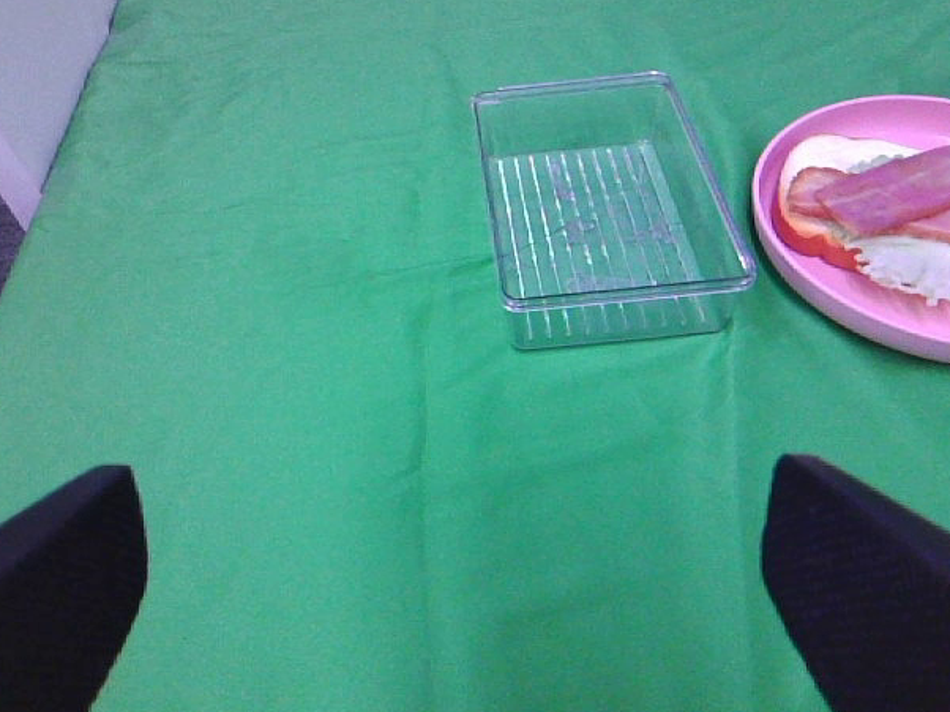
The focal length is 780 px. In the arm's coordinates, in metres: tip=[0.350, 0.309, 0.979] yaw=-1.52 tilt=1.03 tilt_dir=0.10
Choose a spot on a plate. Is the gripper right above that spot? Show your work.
Plate: pixel (900, 321)
Spot straight below the gripper: below the picture
Error right in the picture: about 0.232 m
Error up in the picture: about 0.209 m
Picture right, in the arm's axes = (cos(yaw), sin(yaw)) = (cos(-1.52), sin(-1.52)) = (0.051, -0.999)
Picture up, in the arm's axes = (-sin(yaw), cos(yaw)) = (0.999, 0.051)
Move = error right * picture right + error up * picture up = 0.232 * (0.051, -0.999) + 0.209 * (0.999, 0.051) = (0.221, -0.221) m
Goal = tip + move = (0.350, 0.309) + (0.221, -0.221) = (0.571, 0.088) m
Length of the move = sqrt(0.221^2 + (-0.221)^2) = 0.313 m
Lined up (within 0.02 m)? 0.313 >= 0.02, so no
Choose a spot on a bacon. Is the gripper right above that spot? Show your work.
Bacon: pixel (906, 190)
Spot straight below the gripper: below the picture
Error right in the picture: about 0.246 m
Error up in the picture: about 0.276 m
Picture right, in the arm's axes = (cos(yaw), sin(yaw)) = (cos(-1.52), sin(-1.52)) = (0.051, -0.999)
Picture up, in the arm's axes = (-sin(yaw), cos(yaw)) = (0.999, 0.051)
Move = error right * picture right + error up * picture up = 0.246 * (0.051, -0.999) + 0.276 * (0.999, 0.051) = (0.288, -0.232) m
Goal = tip + move = (0.350, 0.309) + (0.288, -0.232) = (0.638, 0.077) m
Length of the move = sqrt(0.288^2 + (-0.232)^2) = 0.370 m
Lined up (within 0.02 m)? 0.370 >= 0.02, so no
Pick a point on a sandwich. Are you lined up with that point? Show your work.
Sandwich: pixel (868, 206)
Spot straight below the gripper: below the picture
Error right in the picture: about 0.227 m
Error up in the picture: about 0.274 m
Picture right, in the arm's axes = (cos(yaw), sin(yaw)) = (cos(-1.52), sin(-1.52)) = (0.051, -0.999)
Picture up, in the arm's axes = (-sin(yaw), cos(yaw)) = (0.999, 0.051)
Move = error right * picture right + error up * picture up = 0.227 * (0.051, -0.999) + 0.274 * (0.999, 0.051) = (0.285, -0.213) m
Goal = tip + move = (0.350, 0.309) + (0.285, -0.213) = (0.635, 0.096) m
Length of the move = sqrt(0.285^2 + (-0.213)^2) = 0.356 m
Lined up (within 0.02 m)? 0.356 >= 0.02, so no
